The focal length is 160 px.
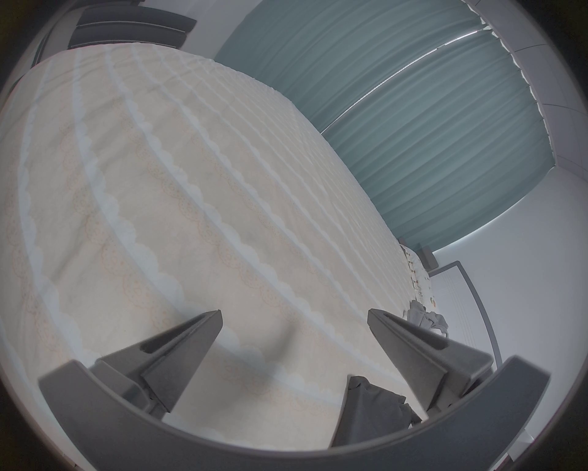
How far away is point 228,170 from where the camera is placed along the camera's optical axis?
0.19m

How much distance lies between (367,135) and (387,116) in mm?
244

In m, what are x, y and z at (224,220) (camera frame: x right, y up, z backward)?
(-0.072, 0.016, -0.158)

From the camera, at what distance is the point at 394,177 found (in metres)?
1.26

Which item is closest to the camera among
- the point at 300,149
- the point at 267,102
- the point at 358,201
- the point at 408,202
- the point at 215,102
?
the point at 215,102

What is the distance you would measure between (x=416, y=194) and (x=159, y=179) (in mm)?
1752

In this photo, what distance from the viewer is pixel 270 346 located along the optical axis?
0.419 feet

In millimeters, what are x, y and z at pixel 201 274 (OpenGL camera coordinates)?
(-75, -32, -118)

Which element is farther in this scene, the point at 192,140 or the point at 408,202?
the point at 408,202

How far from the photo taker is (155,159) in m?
0.12

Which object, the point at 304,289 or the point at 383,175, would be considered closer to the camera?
the point at 304,289

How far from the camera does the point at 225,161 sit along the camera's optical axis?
0.649 feet

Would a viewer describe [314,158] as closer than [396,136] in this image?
Yes

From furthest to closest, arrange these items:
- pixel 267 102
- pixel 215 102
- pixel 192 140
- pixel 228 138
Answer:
1. pixel 267 102
2. pixel 215 102
3. pixel 228 138
4. pixel 192 140

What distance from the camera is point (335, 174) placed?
0.64 meters

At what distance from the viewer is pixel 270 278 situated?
0.17m

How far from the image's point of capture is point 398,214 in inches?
55.48

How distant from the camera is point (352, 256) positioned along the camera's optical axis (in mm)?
345

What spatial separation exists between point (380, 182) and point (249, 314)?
62.27 inches

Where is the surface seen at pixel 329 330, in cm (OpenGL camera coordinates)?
(4.8, -12.5, -18.9)

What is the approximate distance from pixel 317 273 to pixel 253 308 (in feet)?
0.38

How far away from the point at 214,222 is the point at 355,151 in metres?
1.50

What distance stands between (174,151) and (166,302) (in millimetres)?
161
